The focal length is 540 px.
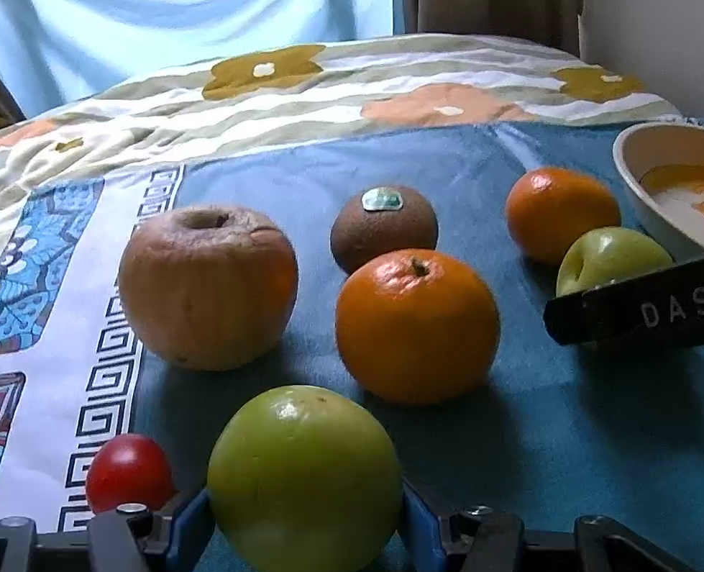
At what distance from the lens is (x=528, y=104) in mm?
948

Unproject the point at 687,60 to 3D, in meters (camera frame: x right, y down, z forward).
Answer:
(0.796, -0.564, 1.010)

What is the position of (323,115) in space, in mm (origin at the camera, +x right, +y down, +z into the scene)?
(-47, -304, 920)

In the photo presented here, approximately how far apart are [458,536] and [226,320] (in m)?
0.124

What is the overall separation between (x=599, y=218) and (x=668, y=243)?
50mm

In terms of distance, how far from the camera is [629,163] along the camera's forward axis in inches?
12.10

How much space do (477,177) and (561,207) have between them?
11.0cm

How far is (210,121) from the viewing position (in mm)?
994

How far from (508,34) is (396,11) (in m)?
0.343

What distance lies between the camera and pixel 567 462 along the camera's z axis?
0.586 feet

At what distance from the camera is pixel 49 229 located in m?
0.343

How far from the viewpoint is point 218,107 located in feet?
3.435

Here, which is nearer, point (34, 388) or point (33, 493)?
point (33, 493)

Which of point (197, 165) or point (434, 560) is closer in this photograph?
point (434, 560)

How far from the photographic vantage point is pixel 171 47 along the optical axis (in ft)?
4.844

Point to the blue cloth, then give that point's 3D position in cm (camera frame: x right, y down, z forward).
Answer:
(640, 465), at (11.1, 6.3, 17.3)

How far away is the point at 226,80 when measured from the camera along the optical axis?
1.150 metres

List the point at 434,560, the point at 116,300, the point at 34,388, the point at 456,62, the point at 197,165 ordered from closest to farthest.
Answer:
1. the point at 434,560
2. the point at 34,388
3. the point at 116,300
4. the point at 197,165
5. the point at 456,62
